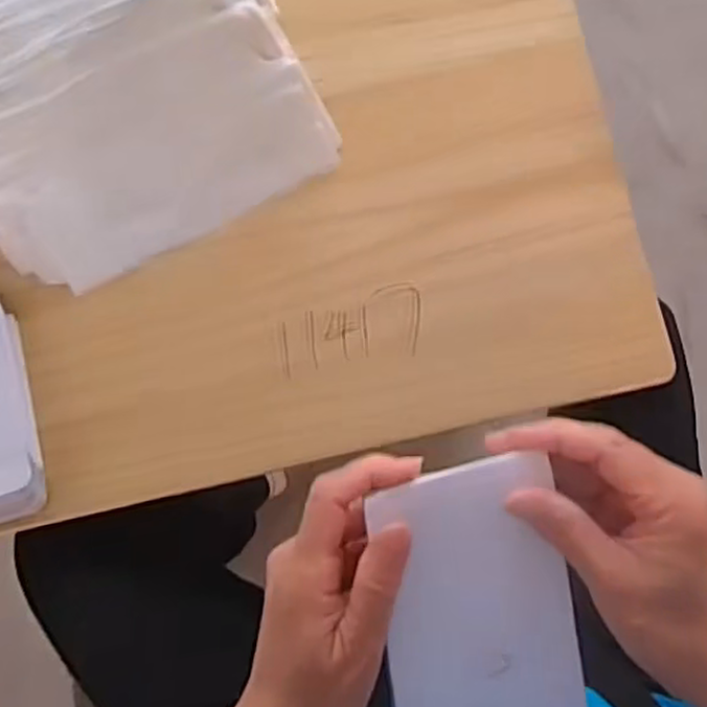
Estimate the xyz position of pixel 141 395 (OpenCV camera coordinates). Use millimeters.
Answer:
(-170, 33, 630)

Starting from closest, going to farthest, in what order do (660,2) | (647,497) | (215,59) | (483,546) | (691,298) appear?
1. (647,497)
2. (483,546)
3. (215,59)
4. (691,298)
5. (660,2)

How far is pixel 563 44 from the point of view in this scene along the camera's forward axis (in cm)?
59.5

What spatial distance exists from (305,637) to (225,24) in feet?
1.491

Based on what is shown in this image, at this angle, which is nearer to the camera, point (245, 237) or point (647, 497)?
point (647, 497)

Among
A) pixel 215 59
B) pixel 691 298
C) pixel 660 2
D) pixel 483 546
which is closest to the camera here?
pixel 483 546

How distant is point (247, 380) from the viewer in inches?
24.66

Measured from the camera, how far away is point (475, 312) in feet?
1.973

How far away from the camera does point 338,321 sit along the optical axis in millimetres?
617

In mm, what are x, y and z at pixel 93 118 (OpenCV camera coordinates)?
(-203, -186, 597)

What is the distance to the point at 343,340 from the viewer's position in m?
0.616

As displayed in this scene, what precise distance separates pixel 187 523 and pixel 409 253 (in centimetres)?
28.7

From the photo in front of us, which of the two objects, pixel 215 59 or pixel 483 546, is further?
pixel 215 59

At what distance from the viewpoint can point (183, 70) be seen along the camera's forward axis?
1.925ft

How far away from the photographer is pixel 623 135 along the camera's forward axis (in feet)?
3.186

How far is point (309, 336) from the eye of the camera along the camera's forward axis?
2.032 feet

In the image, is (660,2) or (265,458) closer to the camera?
(265,458)

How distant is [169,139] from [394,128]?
0.604ft

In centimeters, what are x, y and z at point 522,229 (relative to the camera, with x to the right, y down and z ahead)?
(14.1, -10.3, 60.1)

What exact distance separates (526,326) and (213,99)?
312 mm

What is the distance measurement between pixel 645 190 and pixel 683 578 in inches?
31.86

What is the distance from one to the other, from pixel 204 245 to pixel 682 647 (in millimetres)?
473

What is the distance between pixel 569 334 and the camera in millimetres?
583
